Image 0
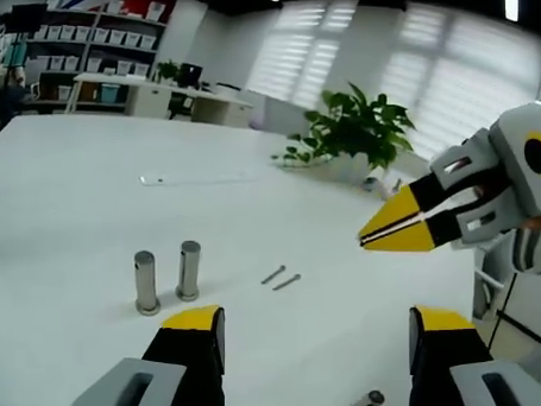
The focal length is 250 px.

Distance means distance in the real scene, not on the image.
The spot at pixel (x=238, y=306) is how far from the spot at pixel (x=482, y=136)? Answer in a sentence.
The distance from the spot at pixel (x=482, y=136) to the spot at pixel (x=238, y=306) is 28.2 cm.
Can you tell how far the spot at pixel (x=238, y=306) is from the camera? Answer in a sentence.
The spot at pixel (x=238, y=306) has a depth from the camera of 25.9 cm.
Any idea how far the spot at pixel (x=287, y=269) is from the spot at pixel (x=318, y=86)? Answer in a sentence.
The 3D distance between the spot at pixel (x=287, y=269) and the spot at pixel (x=318, y=86) comes to 311.5 cm.
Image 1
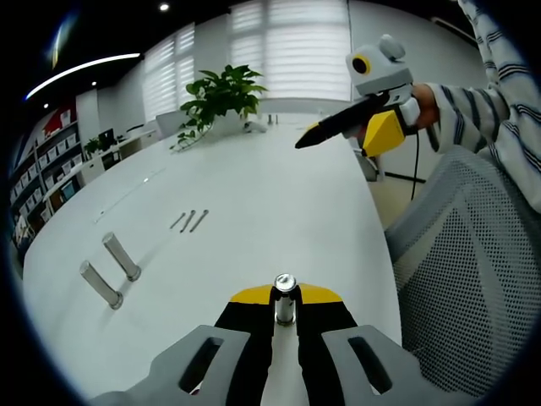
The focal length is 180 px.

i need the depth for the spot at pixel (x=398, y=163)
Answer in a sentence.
From where the picture was taken, the spot at pixel (x=398, y=163) is about 200.6 cm away.
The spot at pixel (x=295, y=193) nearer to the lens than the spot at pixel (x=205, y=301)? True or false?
false
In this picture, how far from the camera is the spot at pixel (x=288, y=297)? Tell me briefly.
The spot at pixel (x=288, y=297) sits 10.5 cm from the camera.
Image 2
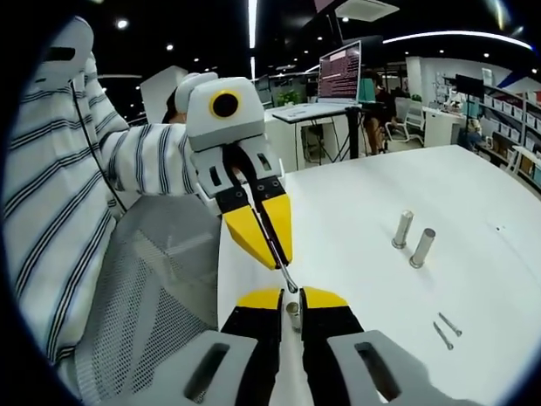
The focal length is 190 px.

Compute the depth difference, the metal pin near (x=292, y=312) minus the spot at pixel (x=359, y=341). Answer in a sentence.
The metal pin near (x=292, y=312) sits deeper in the scene than the spot at pixel (x=359, y=341), by 10.7 cm.
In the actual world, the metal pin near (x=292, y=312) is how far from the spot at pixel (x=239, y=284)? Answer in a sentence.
distance from the metal pin near (x=292, y=312) to the spot at pixel (x=239, y=284) is roughly 12.8 cm
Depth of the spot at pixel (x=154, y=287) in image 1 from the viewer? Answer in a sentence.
Along the camera's viewing axis, the spot at pixel (x=154, y=287) in image 1 is 15.2 cm out.
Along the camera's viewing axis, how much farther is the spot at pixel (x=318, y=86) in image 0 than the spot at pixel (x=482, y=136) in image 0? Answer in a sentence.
The front-to-back separation from the spot at pixel (x=482, y=136) in image 0 back to the spot at pixel (x=318, y=86) in image 0 is 282.5 cm.
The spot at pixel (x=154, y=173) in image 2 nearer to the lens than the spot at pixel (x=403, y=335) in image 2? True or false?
false
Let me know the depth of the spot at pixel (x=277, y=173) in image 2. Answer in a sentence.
The depth at the spot at pixel (x=277, y=173) in image 2 is 15.1 cm.
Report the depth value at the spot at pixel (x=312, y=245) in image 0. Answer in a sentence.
The range from the camera to the spot at pixel (x=312, y=245) in image 0 is 42.5 cm.
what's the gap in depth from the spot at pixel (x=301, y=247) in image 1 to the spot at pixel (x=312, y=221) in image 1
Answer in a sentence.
Behind the spot at pixel (x=301, y=247) in image 1, at a greater camera distance, sits the spot at pixel (x=312, y=221) in image 1, by 3.9 cm.
